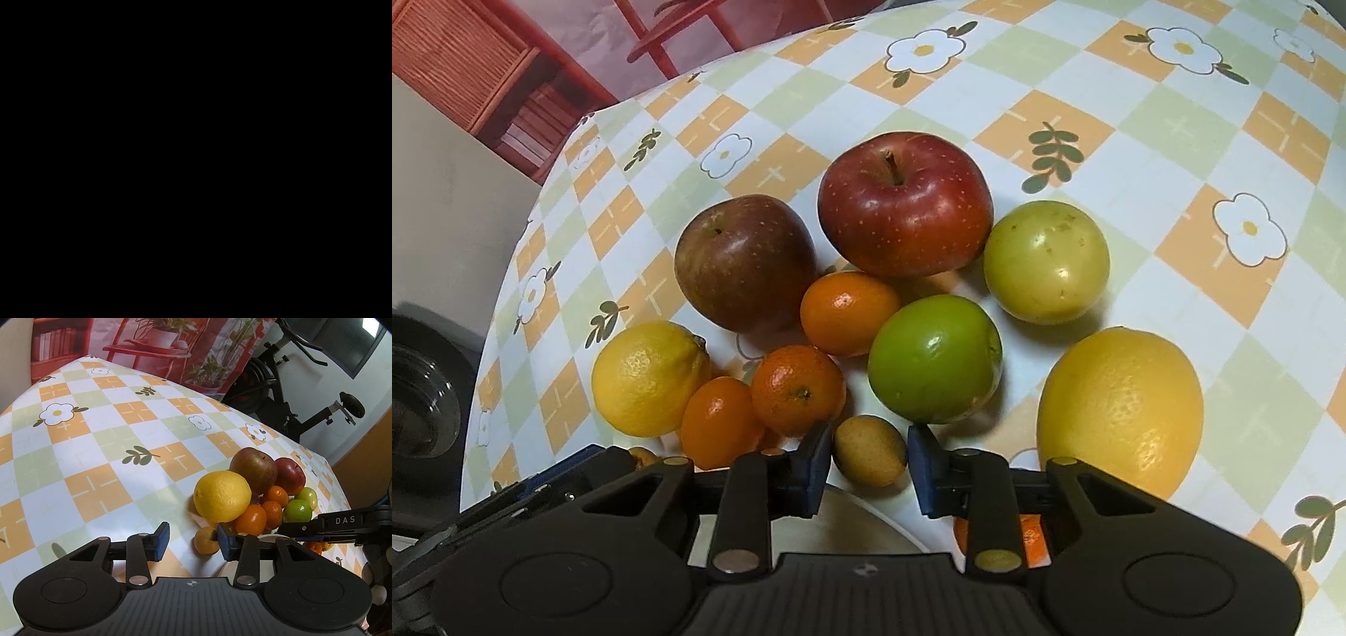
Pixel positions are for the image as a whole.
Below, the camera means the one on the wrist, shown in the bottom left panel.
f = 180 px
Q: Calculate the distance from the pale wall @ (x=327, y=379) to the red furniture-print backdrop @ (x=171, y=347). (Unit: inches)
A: 46.6 inches.
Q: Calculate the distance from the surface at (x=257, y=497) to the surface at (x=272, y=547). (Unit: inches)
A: 6.9 inches.
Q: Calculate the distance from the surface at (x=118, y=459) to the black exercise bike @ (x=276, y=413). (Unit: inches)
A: 49.6 inches.
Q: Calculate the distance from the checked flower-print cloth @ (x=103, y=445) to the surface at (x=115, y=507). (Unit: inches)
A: 3.3 inches.
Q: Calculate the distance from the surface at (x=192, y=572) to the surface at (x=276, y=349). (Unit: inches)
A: 55.9 inches.
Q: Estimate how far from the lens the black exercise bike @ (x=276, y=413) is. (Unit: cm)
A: 115.0 centimetres.
